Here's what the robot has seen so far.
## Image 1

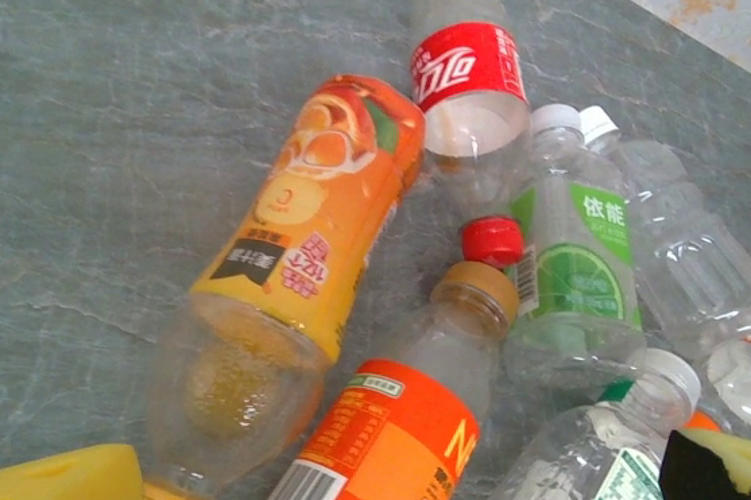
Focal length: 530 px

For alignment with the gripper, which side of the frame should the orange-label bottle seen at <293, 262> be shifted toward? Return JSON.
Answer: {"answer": "right"}
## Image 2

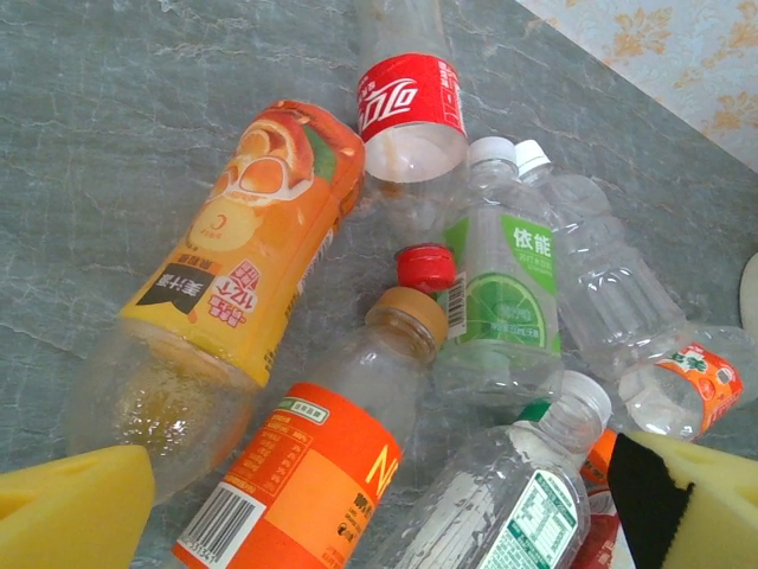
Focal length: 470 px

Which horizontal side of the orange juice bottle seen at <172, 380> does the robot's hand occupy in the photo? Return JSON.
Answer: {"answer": "right"}
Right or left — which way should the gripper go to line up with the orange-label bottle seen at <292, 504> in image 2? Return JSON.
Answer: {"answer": "left"}
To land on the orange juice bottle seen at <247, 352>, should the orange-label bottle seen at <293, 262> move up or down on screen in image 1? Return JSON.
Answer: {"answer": "down"}
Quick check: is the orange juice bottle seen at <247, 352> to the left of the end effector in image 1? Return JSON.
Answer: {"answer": true}
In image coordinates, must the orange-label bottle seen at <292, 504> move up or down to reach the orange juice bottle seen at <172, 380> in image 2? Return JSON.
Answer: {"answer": "up"}
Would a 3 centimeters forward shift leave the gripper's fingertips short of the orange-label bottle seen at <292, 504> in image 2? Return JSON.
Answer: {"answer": true}
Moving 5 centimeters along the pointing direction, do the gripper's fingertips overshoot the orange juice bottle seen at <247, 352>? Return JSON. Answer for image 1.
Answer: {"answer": false}
